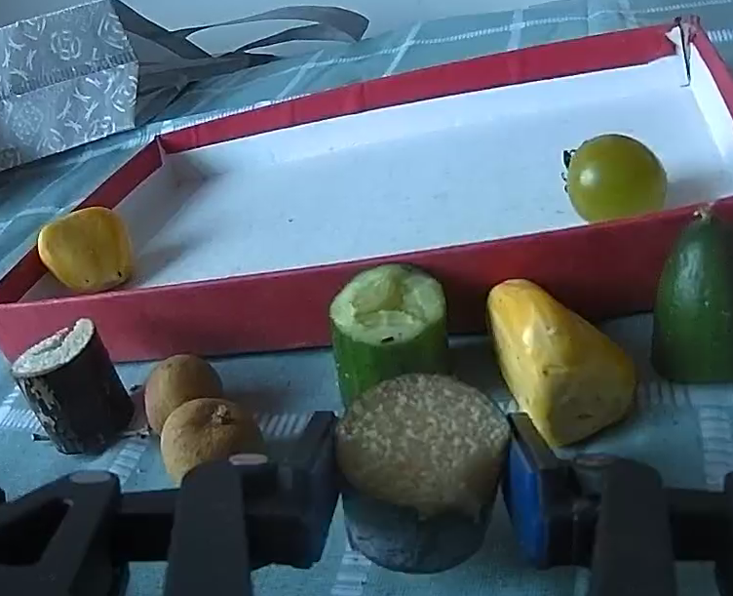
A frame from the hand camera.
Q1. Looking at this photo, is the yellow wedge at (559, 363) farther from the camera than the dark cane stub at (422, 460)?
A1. Yes.

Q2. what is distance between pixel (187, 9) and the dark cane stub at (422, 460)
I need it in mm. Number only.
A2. 835

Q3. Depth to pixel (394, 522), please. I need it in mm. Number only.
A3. 122

